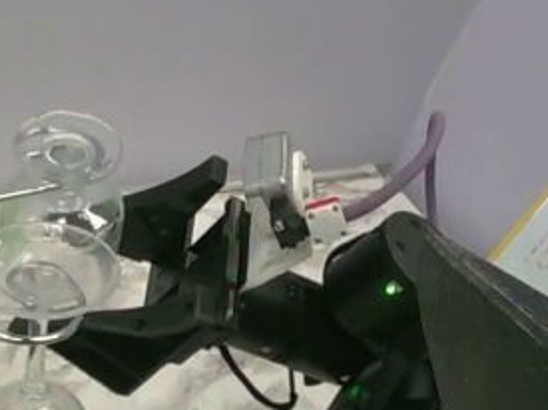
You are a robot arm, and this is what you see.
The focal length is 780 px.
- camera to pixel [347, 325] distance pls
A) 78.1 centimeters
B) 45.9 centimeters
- B
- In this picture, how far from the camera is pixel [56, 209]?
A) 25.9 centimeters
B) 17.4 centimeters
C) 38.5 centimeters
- C
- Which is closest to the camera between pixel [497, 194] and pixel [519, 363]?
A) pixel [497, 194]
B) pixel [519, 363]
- B
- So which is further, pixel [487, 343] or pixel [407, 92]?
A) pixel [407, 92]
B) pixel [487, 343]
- A
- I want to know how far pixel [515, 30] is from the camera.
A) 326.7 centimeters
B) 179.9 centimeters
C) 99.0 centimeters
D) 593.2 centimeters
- C
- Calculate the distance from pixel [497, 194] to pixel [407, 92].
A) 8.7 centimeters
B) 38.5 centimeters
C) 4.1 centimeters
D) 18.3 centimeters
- D
